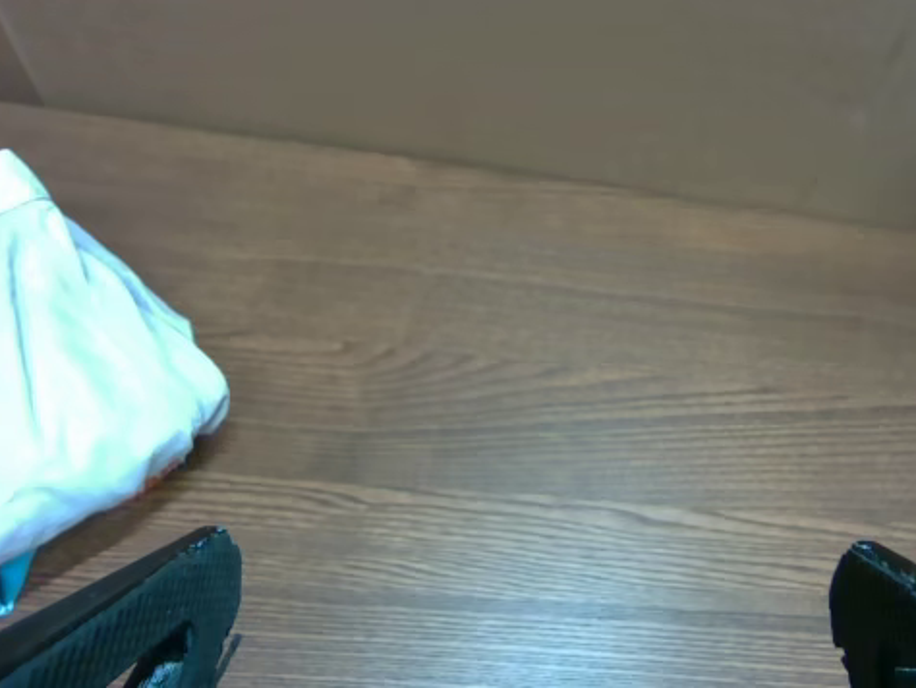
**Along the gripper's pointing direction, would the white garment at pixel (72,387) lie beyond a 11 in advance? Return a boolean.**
False

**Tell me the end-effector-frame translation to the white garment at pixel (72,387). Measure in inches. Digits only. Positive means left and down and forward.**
(10.0, 3.8, 8.6)

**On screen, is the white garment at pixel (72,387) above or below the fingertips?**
Above

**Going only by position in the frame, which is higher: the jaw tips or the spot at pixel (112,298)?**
The spot at pixel (112,298)

